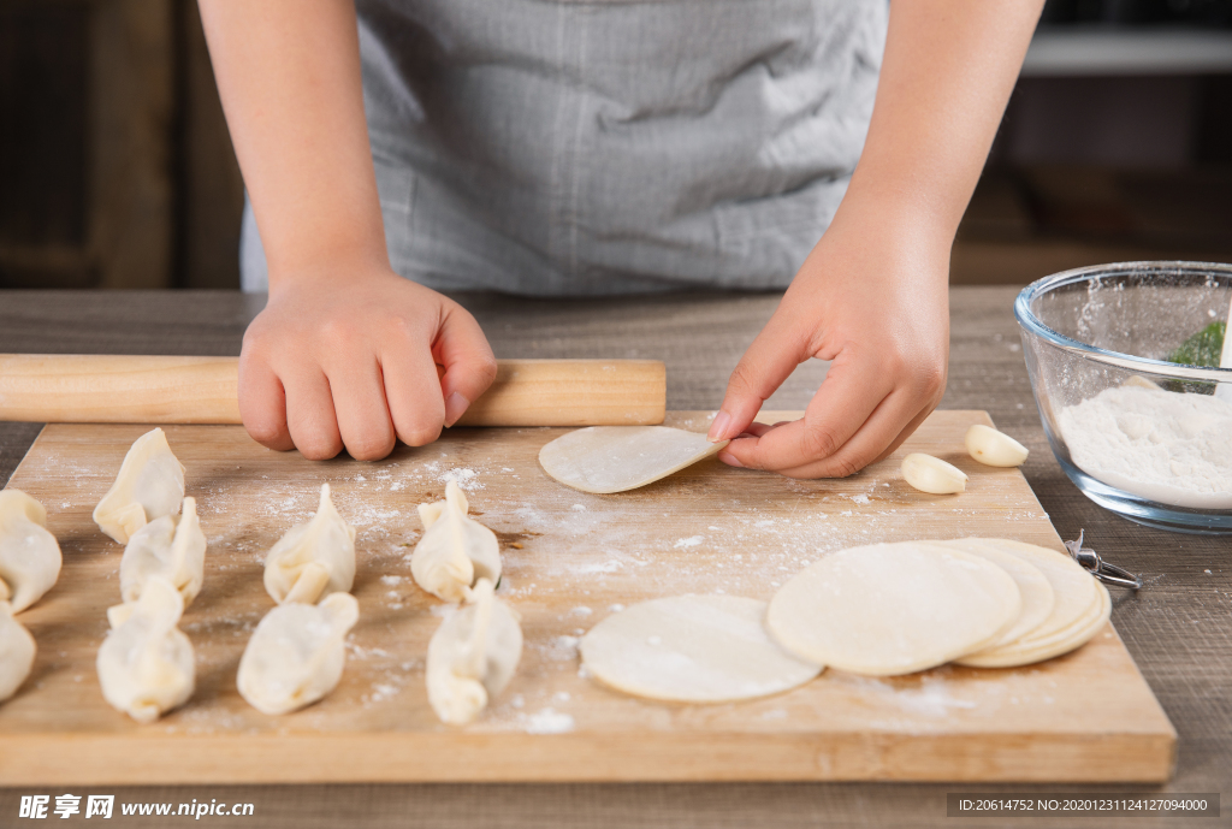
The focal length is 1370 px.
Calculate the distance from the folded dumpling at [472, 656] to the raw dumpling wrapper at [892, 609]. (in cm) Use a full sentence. distance from the folded dumpling at [472, 656] to the raw dumpling wrapper at [892, 609] is roughly 15.5 cm
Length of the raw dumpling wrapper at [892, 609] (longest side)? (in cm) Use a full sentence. At its longest, the raw dumpling wrapper at [892, 609] measures roughly 9.4 cm.
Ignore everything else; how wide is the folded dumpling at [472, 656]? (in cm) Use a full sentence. The breadth of the folded dumpling at [472, 656] is about 3.0 cm.
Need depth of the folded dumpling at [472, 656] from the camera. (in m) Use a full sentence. The distance from the camera to the folded dumpling at [472, 656] is 0.470 m.
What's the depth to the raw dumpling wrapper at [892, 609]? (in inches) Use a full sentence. The raw dumpling wrapper at [892, 609] has a depth from the camera of 19.9 in.
